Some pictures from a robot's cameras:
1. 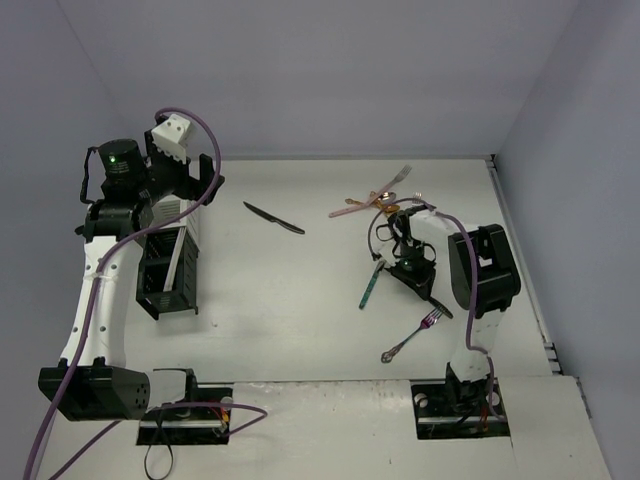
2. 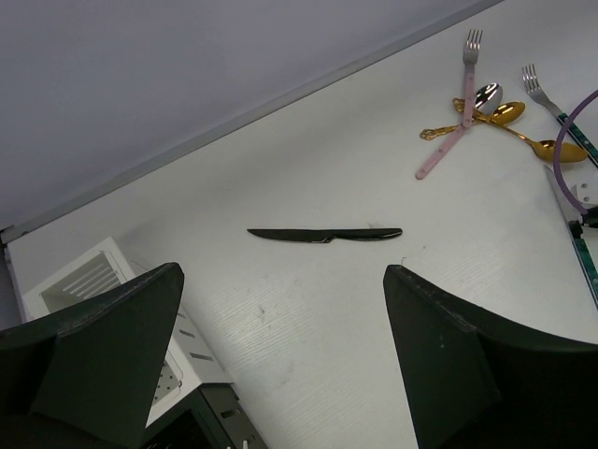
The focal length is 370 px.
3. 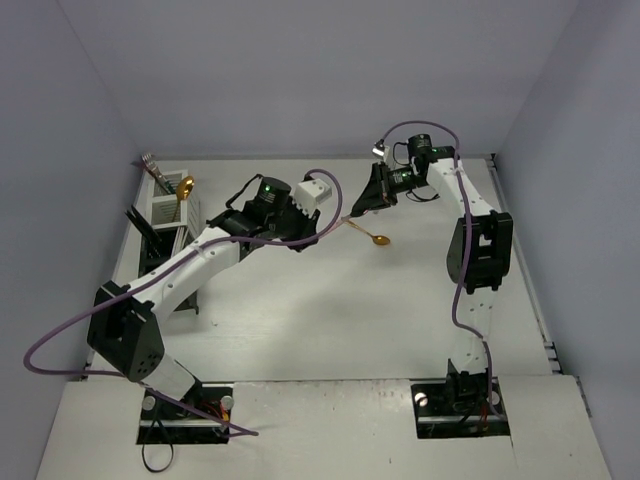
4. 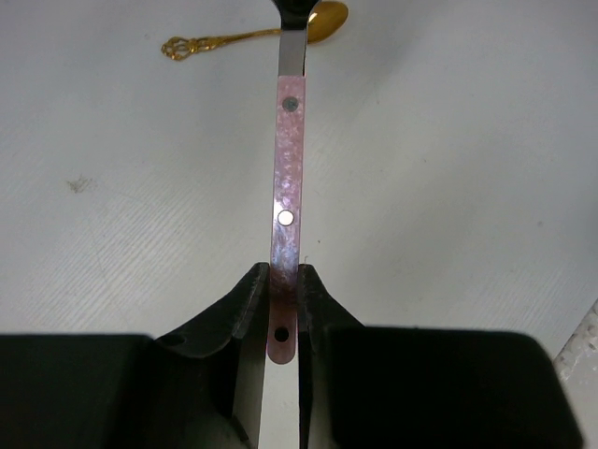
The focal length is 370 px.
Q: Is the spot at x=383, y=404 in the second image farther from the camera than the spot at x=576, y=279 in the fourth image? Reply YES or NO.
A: YES
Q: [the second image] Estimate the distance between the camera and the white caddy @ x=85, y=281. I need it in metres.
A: 0.398 m
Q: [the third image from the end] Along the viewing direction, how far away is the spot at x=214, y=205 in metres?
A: 0.545 m
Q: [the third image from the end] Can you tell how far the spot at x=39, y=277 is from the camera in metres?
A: 0.518 m
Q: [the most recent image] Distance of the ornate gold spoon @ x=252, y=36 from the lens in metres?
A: 0.322 m
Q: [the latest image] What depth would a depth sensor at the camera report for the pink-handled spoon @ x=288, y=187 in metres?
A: 0.143 m
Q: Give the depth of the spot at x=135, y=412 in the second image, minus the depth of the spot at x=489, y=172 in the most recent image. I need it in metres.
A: -0.236 m
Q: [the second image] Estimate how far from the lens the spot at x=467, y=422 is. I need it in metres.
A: 0.079 m
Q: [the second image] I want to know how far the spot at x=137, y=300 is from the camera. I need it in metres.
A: 0.110 m
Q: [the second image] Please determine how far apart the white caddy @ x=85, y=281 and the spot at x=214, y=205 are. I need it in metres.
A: 0.206 m
